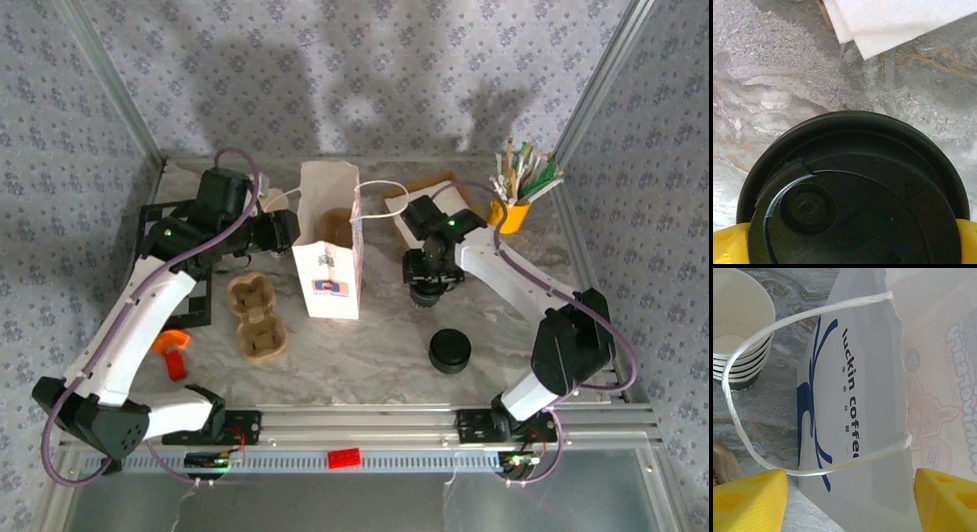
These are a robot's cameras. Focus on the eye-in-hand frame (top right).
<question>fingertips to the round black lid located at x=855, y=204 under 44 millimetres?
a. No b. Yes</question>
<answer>b</answer>
